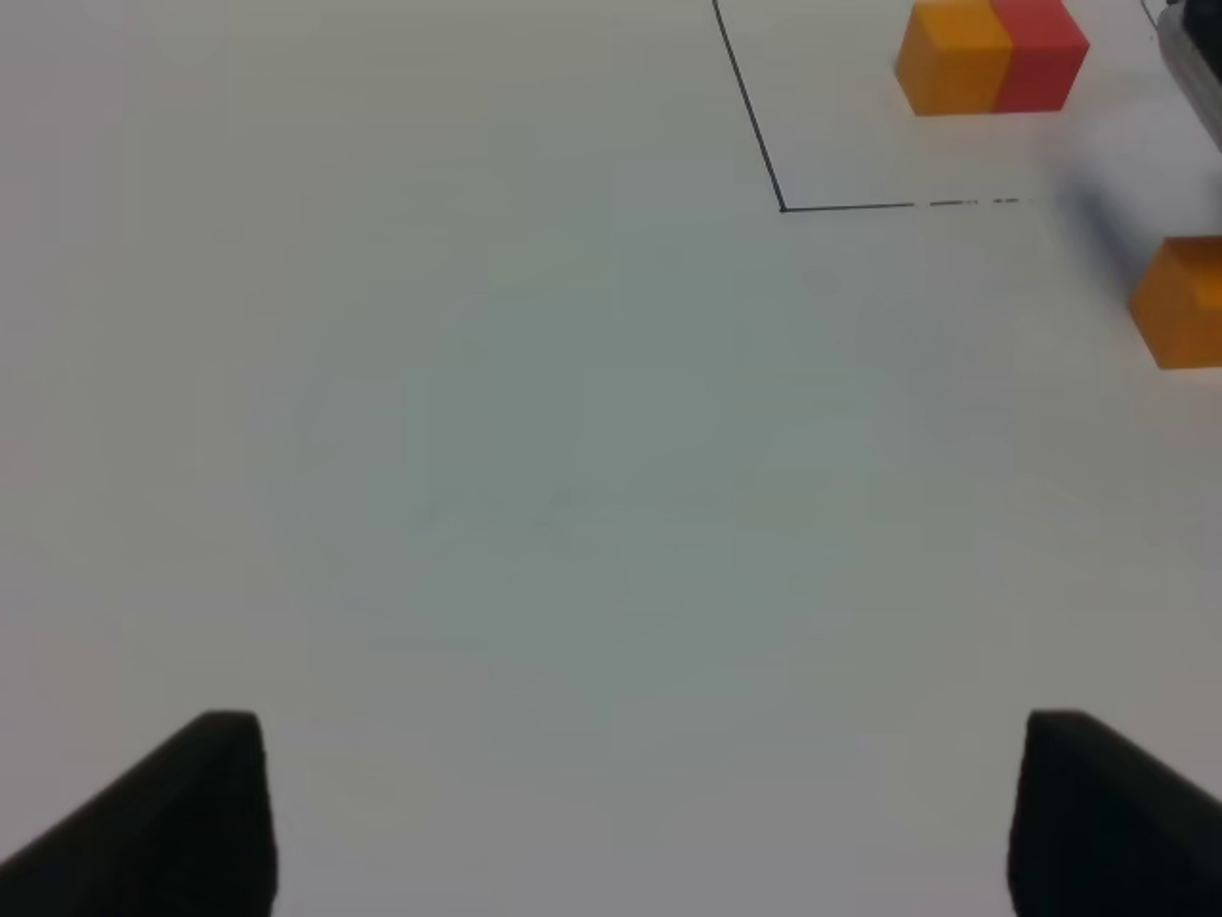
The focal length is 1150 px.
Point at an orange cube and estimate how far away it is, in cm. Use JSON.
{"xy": [951, 65], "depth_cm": 55.8}
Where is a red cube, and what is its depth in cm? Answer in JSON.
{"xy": [1051, 42], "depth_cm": 55.7}
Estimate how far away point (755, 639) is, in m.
0.374
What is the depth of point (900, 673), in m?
0.369
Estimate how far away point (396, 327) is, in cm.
45.4
